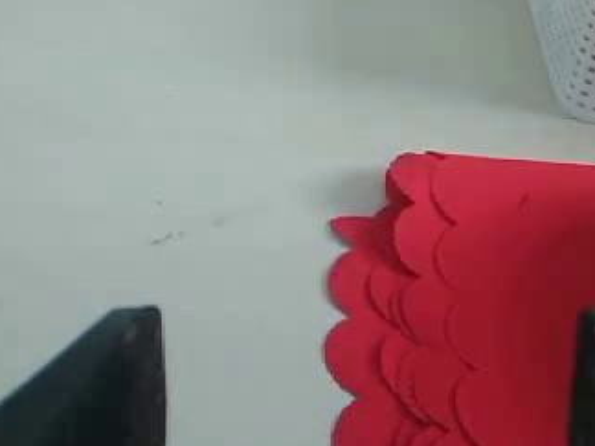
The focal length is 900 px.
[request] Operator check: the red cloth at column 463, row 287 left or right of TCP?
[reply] right
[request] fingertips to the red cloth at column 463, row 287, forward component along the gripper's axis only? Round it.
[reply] about 22 cm
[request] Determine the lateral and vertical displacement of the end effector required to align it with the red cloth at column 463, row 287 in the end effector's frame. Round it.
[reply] right by 4 cm, then down by 12 cm
